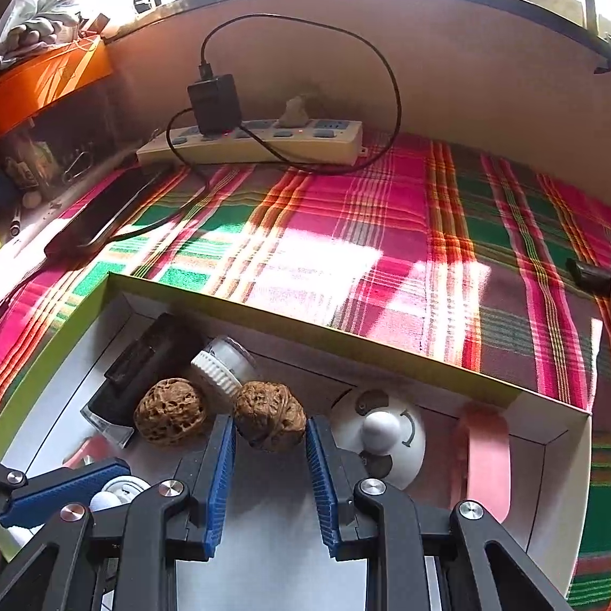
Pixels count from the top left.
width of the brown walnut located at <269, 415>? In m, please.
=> 0.026
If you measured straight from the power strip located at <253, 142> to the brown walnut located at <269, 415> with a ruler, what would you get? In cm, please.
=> 27.9
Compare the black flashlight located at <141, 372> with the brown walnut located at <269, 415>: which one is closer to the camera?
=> brown walnut
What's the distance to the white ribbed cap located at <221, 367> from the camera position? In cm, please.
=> 12.8
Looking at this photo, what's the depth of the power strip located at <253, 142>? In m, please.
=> 0.280
